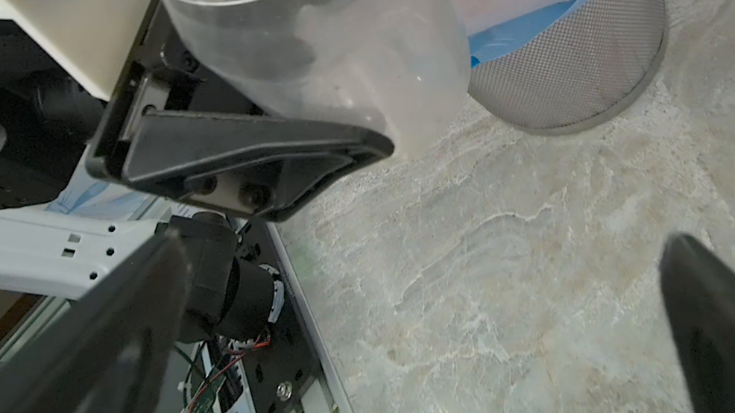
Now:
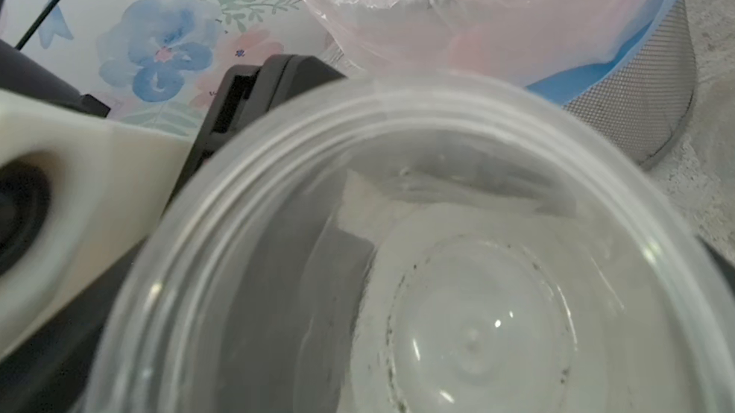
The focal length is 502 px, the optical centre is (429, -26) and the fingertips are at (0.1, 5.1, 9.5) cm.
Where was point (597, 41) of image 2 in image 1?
out of view
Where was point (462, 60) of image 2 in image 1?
[439, 3]
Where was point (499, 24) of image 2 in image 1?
out of view
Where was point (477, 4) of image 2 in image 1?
out of view
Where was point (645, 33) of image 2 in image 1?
out of view
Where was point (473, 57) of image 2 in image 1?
out of view
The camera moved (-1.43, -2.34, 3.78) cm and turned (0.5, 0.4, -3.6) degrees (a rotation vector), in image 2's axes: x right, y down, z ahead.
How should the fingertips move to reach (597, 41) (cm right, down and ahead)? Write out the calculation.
Same point in image 1: out of view, so can't triangulate
Estimated depth ≈ 27.5 cm
Right of the camera ≈ 9.3 cm
Down from the camera ≈ 3.4 cm
Offset = (right, down, depth) - fingertips = (9.3, 3.4, 27.5) - (0.1, 5.1, 9.5) = (9.2, -1.7, 18.0) cm
Between the fingers? no
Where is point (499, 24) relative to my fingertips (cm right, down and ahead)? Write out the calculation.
Same point in image 1: out of view, so can't triangulate
Estimated depth ≈ 24.3 cm
Right of the camera ≈ 3.4 cm
Down from the camera ≈ 2.2 cm
Offset = (right, down, depth) - fingertips = (3.4, 2.2, 24.3) - (0.1, 5.1, 9.5) = (3.3, -2.9, 14.8) cm
Between the fingers? no
